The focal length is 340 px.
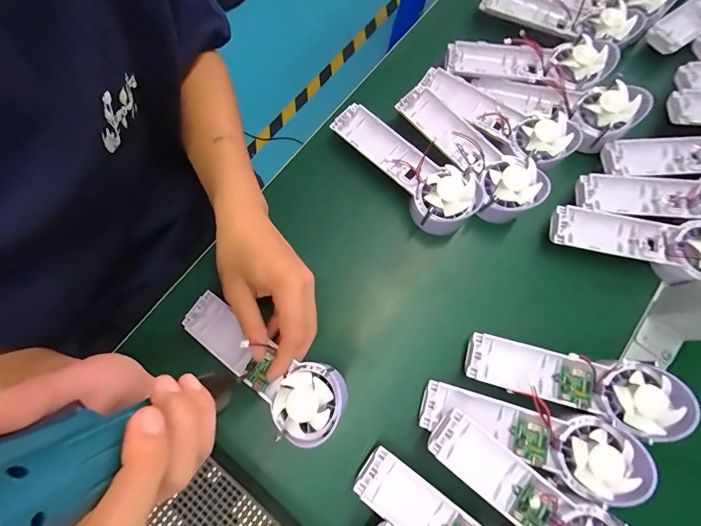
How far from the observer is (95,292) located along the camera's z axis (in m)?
0.33

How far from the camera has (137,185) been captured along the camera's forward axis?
32.8 centimetres

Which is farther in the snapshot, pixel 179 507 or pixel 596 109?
pixel 596 109

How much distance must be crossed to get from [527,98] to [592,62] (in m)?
0.07

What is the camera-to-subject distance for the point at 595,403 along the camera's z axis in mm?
302

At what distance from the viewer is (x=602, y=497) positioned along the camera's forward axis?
26.5cm

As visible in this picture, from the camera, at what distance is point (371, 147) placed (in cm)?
38.0

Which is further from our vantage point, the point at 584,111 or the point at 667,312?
the point at 584,111

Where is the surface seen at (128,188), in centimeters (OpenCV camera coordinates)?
(-21.0, -7.1, 32.1)

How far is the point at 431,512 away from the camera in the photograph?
11.00 inches

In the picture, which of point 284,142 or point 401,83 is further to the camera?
point 284,142

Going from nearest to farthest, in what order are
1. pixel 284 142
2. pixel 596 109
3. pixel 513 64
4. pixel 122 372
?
pixel 122 372 → pixel 596 109 → pixel 513 64 → pixel 284 142

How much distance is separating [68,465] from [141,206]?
0.27m

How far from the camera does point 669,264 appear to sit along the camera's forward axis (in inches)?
13.04

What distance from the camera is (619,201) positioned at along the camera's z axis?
0.35 m

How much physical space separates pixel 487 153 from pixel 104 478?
15.01 inches

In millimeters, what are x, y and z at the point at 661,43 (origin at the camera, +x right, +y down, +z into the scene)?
(378, -267, 410)

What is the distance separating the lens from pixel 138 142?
0.31 m

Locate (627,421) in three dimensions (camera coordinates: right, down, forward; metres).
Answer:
(0.231, 0.132, 0.282)

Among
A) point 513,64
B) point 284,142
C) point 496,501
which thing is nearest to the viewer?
point 496,501

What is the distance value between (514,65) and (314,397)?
42.1 centimetres

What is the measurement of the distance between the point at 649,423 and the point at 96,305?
50.6 cm

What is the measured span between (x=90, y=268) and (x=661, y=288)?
57.2cm
